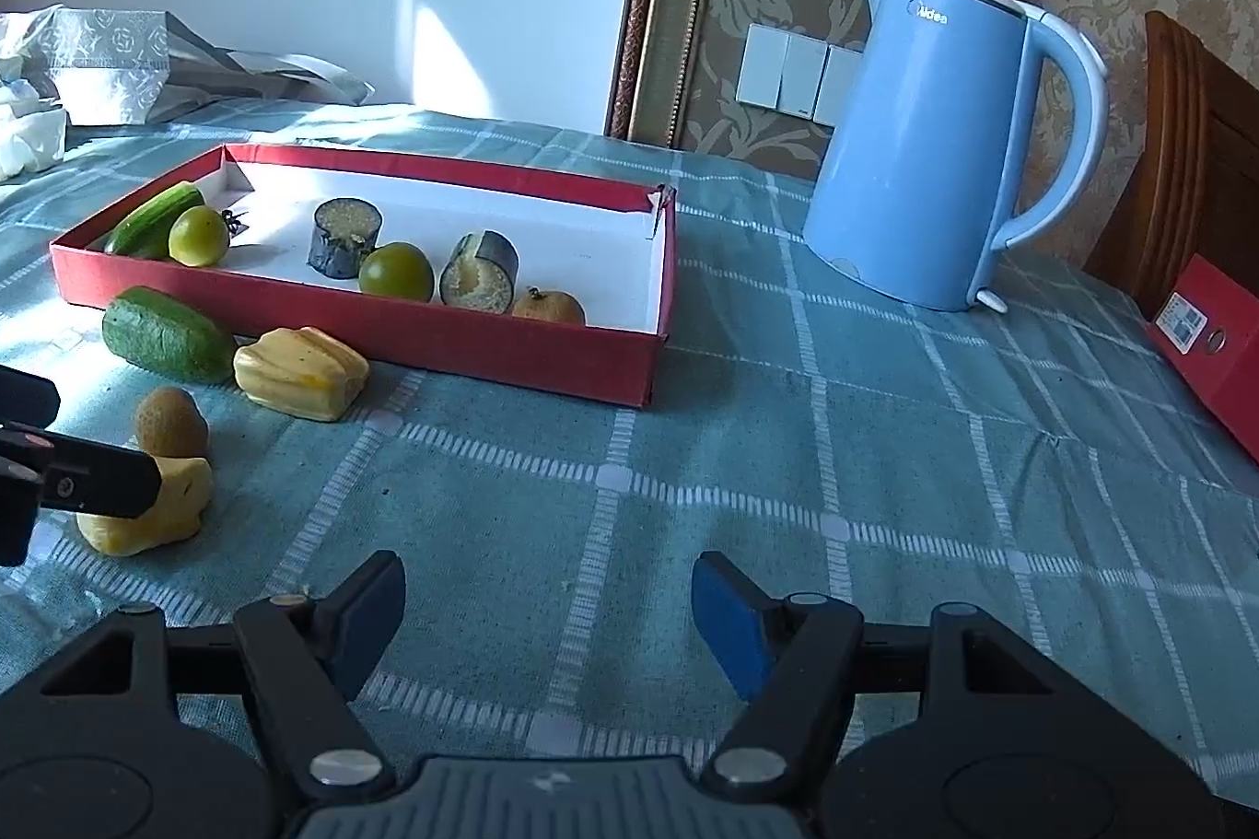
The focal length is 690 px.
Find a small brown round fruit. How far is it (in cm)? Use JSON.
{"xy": [537, 303], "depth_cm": 29.6}
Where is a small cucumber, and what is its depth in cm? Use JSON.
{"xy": [148, 329], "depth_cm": 25.1}
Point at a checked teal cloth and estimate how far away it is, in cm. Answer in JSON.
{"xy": [865, 448], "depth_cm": 28.8}
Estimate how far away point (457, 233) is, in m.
0.40
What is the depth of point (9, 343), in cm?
27.1
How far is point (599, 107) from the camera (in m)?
0.77
